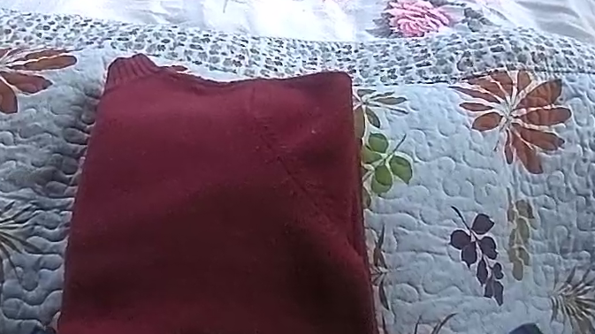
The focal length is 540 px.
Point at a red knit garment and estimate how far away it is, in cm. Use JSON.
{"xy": [216, 243], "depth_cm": 51.0}
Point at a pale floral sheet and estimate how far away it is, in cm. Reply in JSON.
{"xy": [550, 127], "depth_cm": 76.7}
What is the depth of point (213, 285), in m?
0.490
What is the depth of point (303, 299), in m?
0.485
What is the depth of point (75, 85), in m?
0.756
